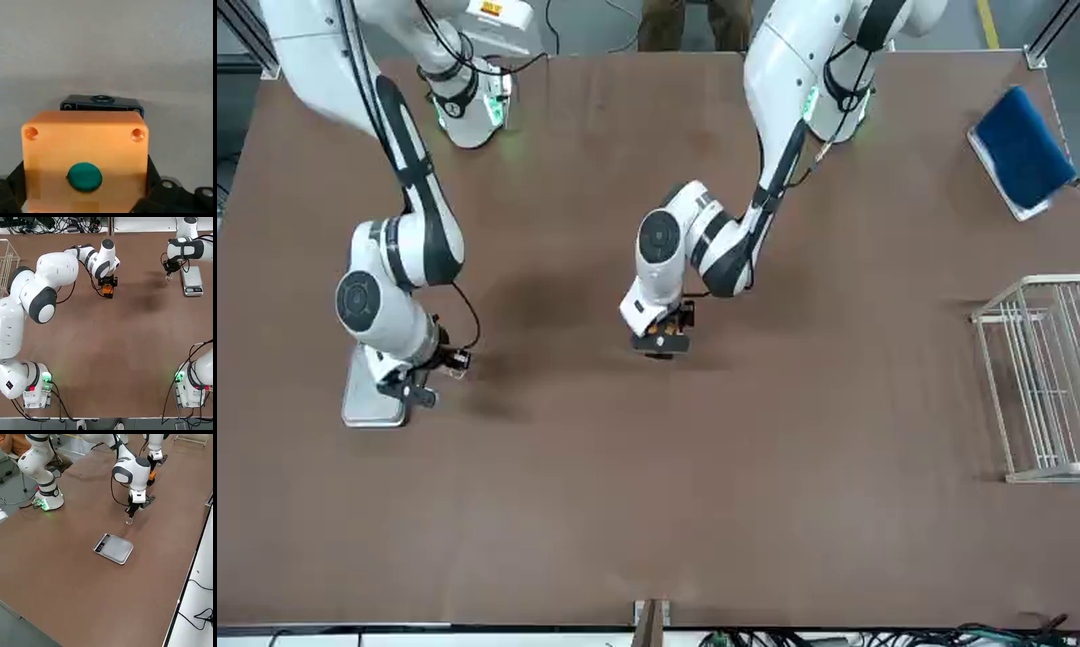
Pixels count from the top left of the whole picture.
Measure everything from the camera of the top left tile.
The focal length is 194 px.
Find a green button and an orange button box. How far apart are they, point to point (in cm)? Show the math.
Green button: pixel (84, 177), depth ≈ 11.7 cm
Orange button box: pixel (84, 160), depth ≈ 11.5 cm
Gap across the image ≈ 1.1 cm
Depth gap = 11.7 - 11.5 = 0.2 cm
Distance = sqrt(gap across the image^2 + depth gap^2) = sqrt(1.1^2 + 0.2^2) = 1.1 cm
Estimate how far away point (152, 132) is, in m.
0.194
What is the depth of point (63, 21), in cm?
17.8
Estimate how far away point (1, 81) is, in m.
0.190
